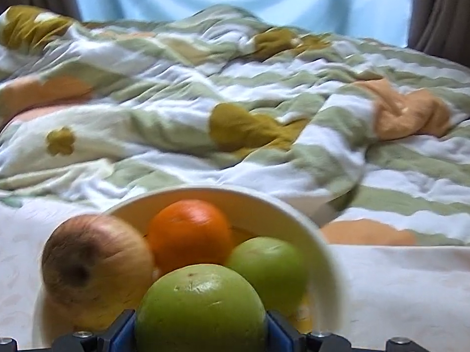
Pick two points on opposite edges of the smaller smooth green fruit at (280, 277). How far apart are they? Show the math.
Physical size ≈ 4.9 cm
Edges: (246, 241), (302, 300)
Size in the image = sqrt((302 - 246)^2 + (300 - 241)^2) = 81 px
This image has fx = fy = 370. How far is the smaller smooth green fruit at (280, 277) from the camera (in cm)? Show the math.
Distance = focal length * physical size / size in the image = 370 * 4.9 / 81 = 22.4 cm
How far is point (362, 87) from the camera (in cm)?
65.7
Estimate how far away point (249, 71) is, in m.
0.854
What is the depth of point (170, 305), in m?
0.117
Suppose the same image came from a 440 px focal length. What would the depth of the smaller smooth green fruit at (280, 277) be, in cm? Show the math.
Distance = focal length * physical size / size in the image = 440 * 4.9 / 81 = 26.6 cm
